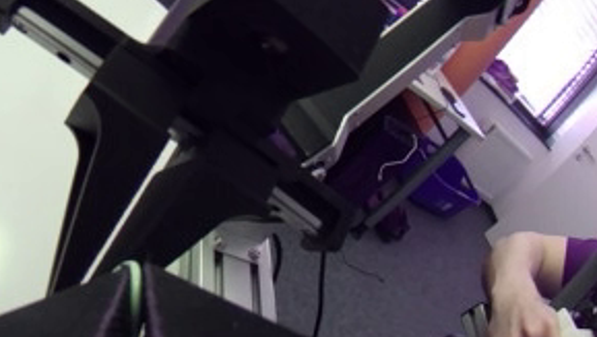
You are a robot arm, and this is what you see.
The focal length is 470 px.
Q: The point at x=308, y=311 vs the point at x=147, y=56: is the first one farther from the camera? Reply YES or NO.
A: YES
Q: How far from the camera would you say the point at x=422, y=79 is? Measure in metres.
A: 1.716 metres
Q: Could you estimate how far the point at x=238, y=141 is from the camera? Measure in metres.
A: 0.160 metres
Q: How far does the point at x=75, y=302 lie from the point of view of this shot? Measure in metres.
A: 0.070 metres
